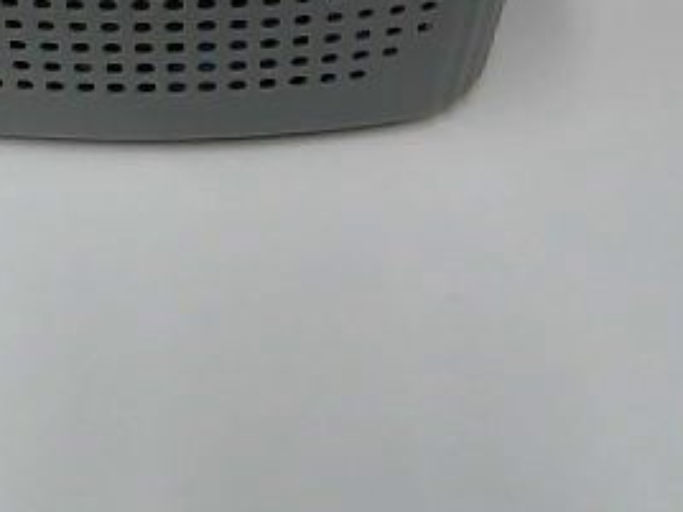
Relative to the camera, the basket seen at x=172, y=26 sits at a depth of 39.3 cm.
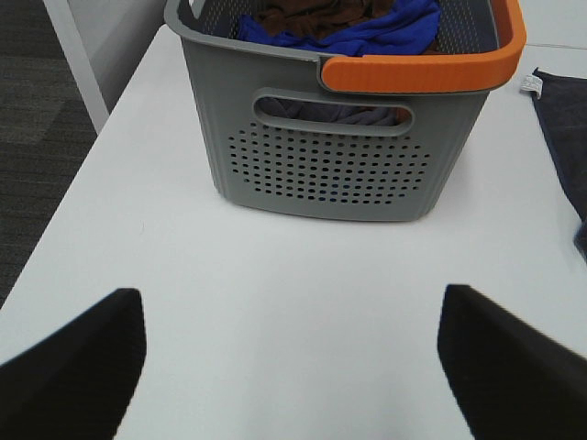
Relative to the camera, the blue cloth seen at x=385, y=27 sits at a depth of 56.8 cm.
